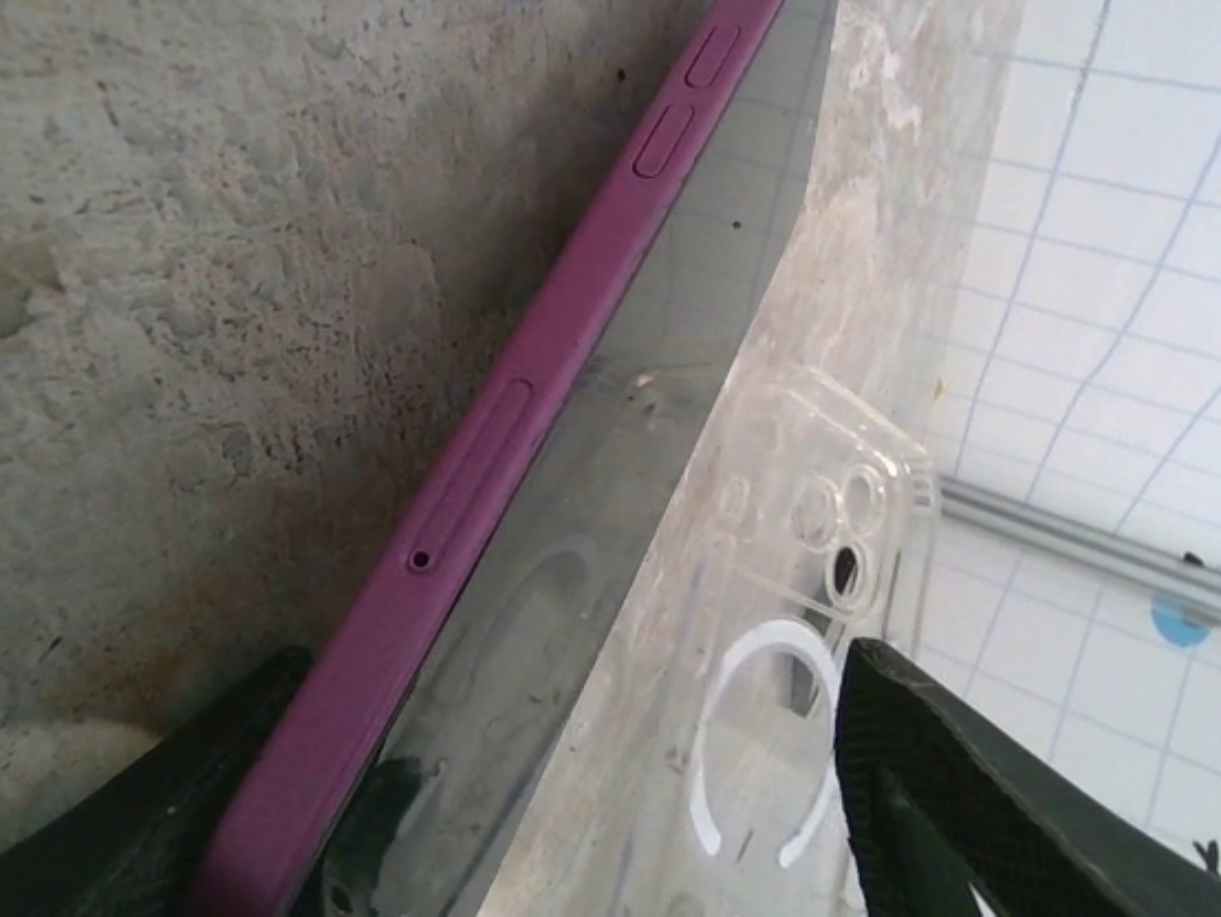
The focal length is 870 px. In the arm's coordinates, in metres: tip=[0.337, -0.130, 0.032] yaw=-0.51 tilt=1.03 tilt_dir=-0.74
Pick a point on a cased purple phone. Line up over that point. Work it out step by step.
Cased purple phone: at (382, 801)
Going straight down, the gripper lands at: (395, 590)
Error right in the image ≈ -0.026 m
Error up in the image ≈ 0.013 m (measured parallel to the ground, though from here the point appears below the landing spot)
Image right, in the arm's axes = (cos(yaw), sin(yaw)) = (cos(-0.51), sin(-0.51)) = (0.873, -0.488)
Image up, in the arm's axes = (-sin(yaw), cos(yaw)) = (0.488, 0.873)
Move = error right × image right + error up × image up = -0.026 × (0.873, -0.488) + 0.013 × (0.488, 0.873) = (-0.016, 0.024) m
New position = tip + move = (0.337, -0.130) + (-0.016, 0.024) = (0.321, -0.106) m
Distance to move = √((-0.016)² + 0.024²) = 0.029 m
Lined up before the move (within 0.02 m)? 0.029 ≥ 0.02, so no
